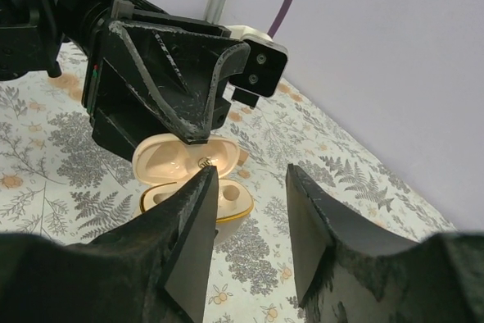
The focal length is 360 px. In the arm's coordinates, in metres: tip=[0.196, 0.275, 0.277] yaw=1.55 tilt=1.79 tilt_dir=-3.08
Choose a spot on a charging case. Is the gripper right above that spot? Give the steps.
Charging case: pixel (168, 161)
Going straight down, the gripper lands at: (238, 198)
Offset right in the image: about -0.034 m
Offset up in the image: about 0.005 m
Image right, in the arm's axes = (cos(yaw), sin(yaw)) = (cos(1.55), sin(1.55)) = (0.021, 1.000)
Image up, in the arm's axes = (-sin(yaw), cos(yaw)) = (-1.000, 0.021)
Move = offset right * image right + offset up * image up = -0.034 * (0.021, 1.000) + 0.005 * (-1.000, 0.021) = (-0.006, -0.034) m
Goal = tip + move = (0.196, 0.275) + (-0.006, -0.034) = (0.190, 0.241) m
Length of the move = sqrt((-0.006)^2 + (-0.034)^2) = 0.035 m
Lined up (within 0.02 m)? 0.035 >= 0.02, so no
